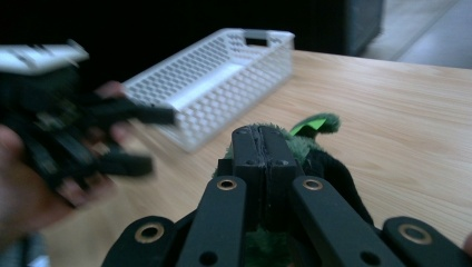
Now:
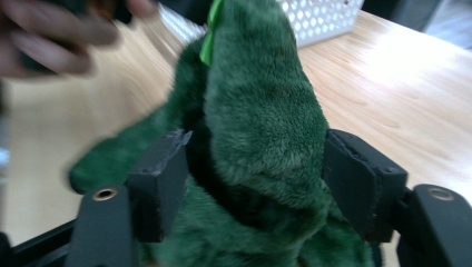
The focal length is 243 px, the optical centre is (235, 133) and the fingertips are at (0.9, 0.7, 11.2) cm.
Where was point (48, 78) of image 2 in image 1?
[74, 213]
